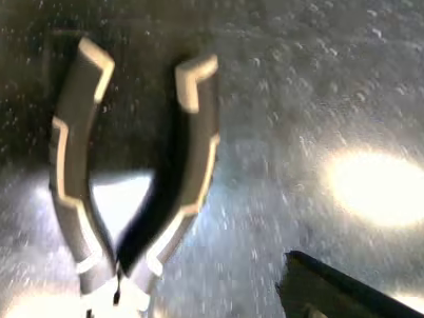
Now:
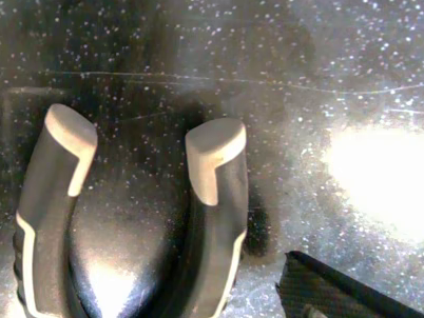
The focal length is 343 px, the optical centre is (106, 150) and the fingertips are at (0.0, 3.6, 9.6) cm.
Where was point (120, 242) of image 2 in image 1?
[125, 155]
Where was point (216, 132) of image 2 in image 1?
[197, 60]
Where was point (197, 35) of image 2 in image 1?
out of view
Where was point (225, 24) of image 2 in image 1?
out of view
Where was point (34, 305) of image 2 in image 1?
[63, 190]
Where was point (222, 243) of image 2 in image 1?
[202, 143]
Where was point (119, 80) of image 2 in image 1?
[128, 26]
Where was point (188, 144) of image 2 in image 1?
[176, 71]
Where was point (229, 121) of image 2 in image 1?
[206, 54]
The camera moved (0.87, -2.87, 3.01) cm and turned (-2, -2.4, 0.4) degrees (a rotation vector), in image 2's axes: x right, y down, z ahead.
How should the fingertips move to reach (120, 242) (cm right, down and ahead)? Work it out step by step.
Match in image 1: (125, 155)
Lens distortion: small
With the camera's turn undone = (125, 155) rotated by (2, 2.4, -0.4) degrees = (139, 143)
Disparity in y = 143 − 242 = -99 px
Pixels from centre = 143 − 150 = -7 px
Depth = (focal length × move down − pixels from centre × move ahead) ÷ disparity = (343 × (-2.87) − (-7) × 3.01) ÷ (-99) = (-984.41 − (-21.07)) ÷ (-99) = -963.34 ÷ (-99) = 9.7 cm
Right of the camera = (x − centre x) × depth ÷ focal length = (120 − 106) × 9.7 ÷ 343 = 0.4 cm
Down from the camera = (y − centre y) × depth ÷ focal length = (242 − 150) × 9.7 ÷ 343 = 2.6 cm
From the fingertips = (right, down, depth) − fingertips = (0.4, 2.6, 9.7) − (0.0, 3.6, 9.6) = (0.4, -1.0, 0.1) cm
Would closing now pinch that exact spot? maybe
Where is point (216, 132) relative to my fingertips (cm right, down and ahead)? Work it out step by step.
Match in image 1: (197, 60)
Lens distortion: small
With the camera's turn undone = (197, 60) rotated by (2, 2.4, -0.4) degrees = (213, 45)
Disparity in y = 45 − 132 = -87 px
Pixels from centre = 45 − 150 = -105 px
Depth = (focal length × move down − pixels from centre × move ahead) ÷ disparity = (343 × (-2.87) − (-105) × 3.01) ÷ (-87) = (-984.41 − (-316.05)) ÷ (-87) = -668.36 ÷ (-87) = 7.7 cm
Right of the camera = (x − centre x) × depth ÷ focal length = (216 − 106) × 7.7 ÷ 343 = 2.5 cm
Down from the camera = (y − centre y) × depth ÷ focal length = (132 − 150) × 7.7 ÷ 343 = -0.4 cm
From the fingertips = (right, down, depth) − fingertips = (2.5, -0.4, 7.7) − (0.0, 3.6, 9.6) = (2.5, -4.0, -1.9) cm
Would closing now pinch that exact spot? no
